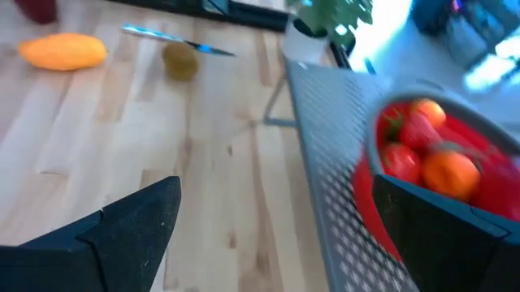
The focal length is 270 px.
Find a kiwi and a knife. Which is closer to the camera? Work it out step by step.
Kiwi: at (179, 57), depth ≈ 45.7 cm
Knife: at (131, 28), depth ≈ 53.4 cm
Compare the depths: 45.7 < 53.4
Closer: kiwi
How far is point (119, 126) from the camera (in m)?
0.404
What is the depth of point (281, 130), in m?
0.483
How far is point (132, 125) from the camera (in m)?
0.410
